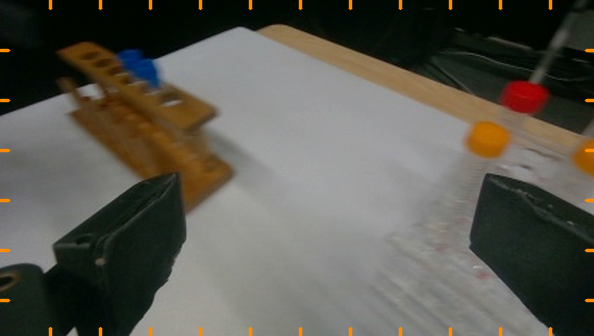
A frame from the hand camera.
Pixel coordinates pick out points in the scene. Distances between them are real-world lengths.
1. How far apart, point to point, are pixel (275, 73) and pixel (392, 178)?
about 25.6 cm
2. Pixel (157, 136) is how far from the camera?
about 34.4 cm
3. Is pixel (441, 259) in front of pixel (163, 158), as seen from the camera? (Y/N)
Y
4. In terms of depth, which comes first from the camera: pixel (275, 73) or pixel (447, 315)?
pixel (447, 315)
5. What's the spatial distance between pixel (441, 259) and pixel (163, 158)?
about 27.4 cm
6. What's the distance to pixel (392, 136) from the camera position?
about 35.3 cm
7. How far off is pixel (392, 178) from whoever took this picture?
about 30.8 cm
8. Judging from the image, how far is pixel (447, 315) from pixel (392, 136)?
about 20.1 cm
